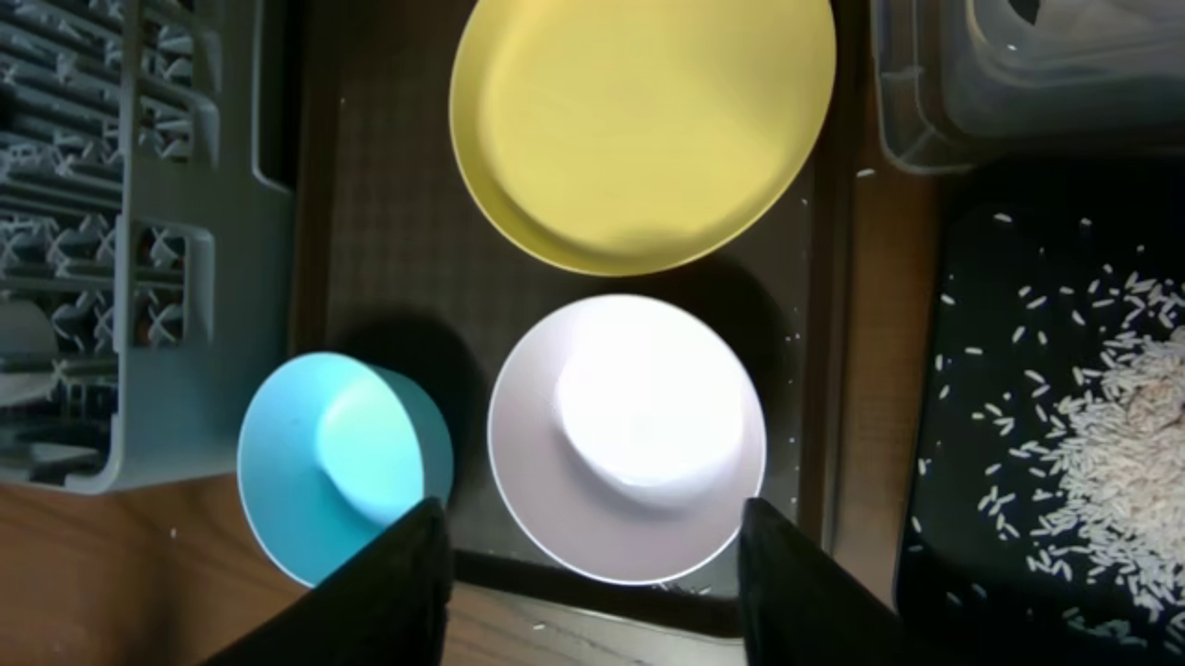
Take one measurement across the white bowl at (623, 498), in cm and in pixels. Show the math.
True span: about 12.2 cm
Edges: (627, 296), (627, 583)
Span in pixels = 583 - 296 = 287 px
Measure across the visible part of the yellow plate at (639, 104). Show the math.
True span: about 17.6 cm
Edges: (454, 137), (815, 137)
Span in pixels = 815 - 454 = 361 px
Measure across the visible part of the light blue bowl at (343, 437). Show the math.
True span: about 11.5 cm
Edges: (245, 510), (425, 393)
Span in pixels = sqrt((425 - 245)^2 + (510 - 393)^2) = 215 px
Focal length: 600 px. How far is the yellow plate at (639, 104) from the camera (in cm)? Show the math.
Distance = focal length * true span / span in pixels = 600 * 17.6 / 361 = 29.3 cm
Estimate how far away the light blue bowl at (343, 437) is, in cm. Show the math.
Distance = focal length * true span / span in pixels = 600 * 11.5 / 215 = 32.1 cm
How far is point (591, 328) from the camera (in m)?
0.283
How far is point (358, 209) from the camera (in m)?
0.352
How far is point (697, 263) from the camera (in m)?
0.285
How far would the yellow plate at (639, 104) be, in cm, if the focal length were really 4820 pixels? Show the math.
Distance = focal length * true span / span in pixels = 4820 * 17.6 / 361 = 235.0 cm
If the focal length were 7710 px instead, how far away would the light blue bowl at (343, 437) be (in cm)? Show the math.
Distance = focal length * true span / span in pixels = 7710 * 11.5 / 215 = 412.4 cm
